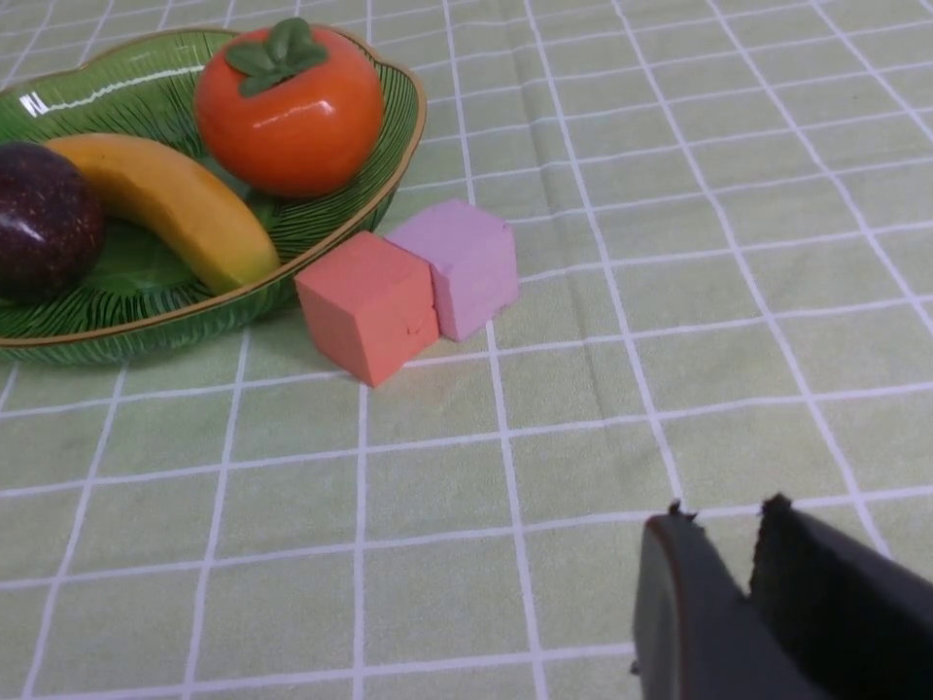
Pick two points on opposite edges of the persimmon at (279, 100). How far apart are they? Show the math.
Real size ~ 7.9 cm
Opposite edges: (210, 59), (369, 154)
Size in the image = sqrt((369 - 210)**2 + (154 - 59)**2) = 185 px
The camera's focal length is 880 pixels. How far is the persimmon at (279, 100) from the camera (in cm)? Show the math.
Depth = focal length * real size / size in the image = 880 * 7.9 / 185 = 37.6 cm
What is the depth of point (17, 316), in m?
0.371
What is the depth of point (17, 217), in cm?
33.5
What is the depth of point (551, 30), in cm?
48.6
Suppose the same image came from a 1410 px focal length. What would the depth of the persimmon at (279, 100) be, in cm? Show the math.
Depth = focal length * real size / size in the image = 1410 * 7.9 / 185 = 60.2 cm
